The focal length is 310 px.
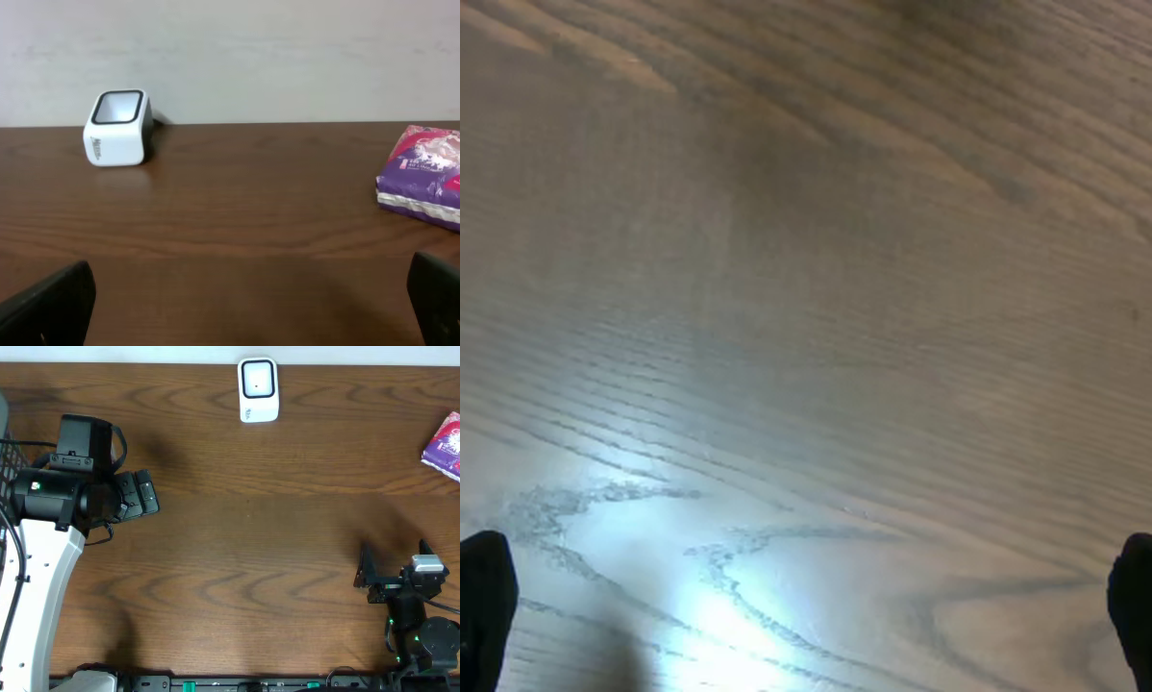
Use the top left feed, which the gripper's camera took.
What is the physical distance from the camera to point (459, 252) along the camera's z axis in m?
0.301

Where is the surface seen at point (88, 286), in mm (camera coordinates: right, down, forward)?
(-42, 34, 94)

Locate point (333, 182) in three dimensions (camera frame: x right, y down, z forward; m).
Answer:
(0.144, 0.012, 0.422)

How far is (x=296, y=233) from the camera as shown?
0.343 metres

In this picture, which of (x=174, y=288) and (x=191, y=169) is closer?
(x=174, y=288)

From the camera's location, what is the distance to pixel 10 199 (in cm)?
43.5

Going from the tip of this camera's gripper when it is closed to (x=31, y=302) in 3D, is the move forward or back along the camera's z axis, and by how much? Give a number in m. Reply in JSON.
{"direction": "back", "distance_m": 0.022}

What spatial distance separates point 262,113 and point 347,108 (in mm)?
162

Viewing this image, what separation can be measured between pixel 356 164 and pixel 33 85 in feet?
1.977

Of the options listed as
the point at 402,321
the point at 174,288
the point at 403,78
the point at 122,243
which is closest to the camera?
the point at 402,321

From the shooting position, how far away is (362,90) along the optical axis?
557 millimetres

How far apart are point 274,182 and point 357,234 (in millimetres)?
136

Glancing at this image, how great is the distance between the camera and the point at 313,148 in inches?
19.95

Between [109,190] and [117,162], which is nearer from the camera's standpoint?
[109,190]

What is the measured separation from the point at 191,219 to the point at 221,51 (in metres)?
0.316

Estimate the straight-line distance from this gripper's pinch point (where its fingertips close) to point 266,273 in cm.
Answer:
21.5

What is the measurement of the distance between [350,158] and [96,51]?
474mm

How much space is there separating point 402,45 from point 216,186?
399mm

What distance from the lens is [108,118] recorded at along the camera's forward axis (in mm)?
485

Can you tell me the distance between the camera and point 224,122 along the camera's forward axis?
0.613 metres

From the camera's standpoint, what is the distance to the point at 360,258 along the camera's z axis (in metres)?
0.304

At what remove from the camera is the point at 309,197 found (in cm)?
39.5

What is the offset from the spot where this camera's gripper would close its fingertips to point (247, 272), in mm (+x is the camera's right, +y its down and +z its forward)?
(13, 62, 206)

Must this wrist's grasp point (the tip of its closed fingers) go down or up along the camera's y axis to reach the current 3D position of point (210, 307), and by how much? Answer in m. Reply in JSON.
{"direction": "down", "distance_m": 0.082}

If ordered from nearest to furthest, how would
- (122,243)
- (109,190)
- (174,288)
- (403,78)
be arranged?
(174,288)
(122,243)
(109,190)
(403,78)

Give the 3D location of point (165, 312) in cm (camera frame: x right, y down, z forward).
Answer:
(-5.6, 12.0, 27.2)

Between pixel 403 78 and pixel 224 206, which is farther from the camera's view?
pixel 403 78
